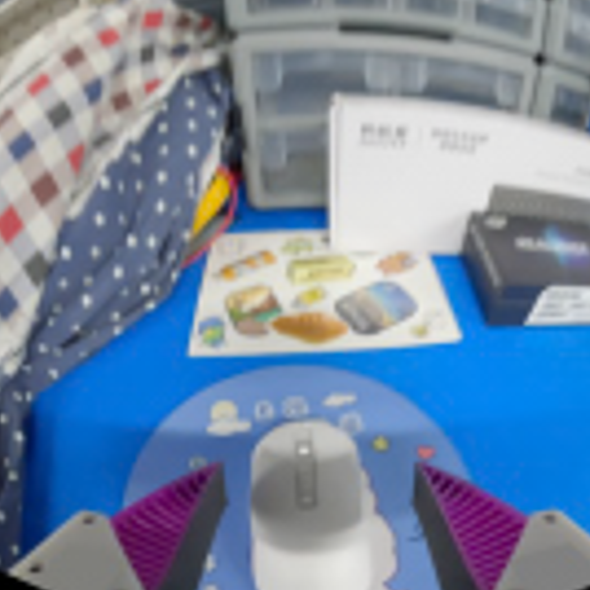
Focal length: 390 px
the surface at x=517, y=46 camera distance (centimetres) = 24.9
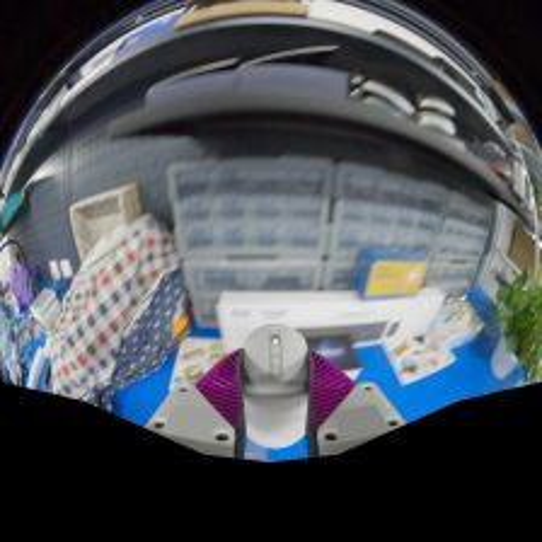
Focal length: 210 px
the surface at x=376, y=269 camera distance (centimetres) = 34.1
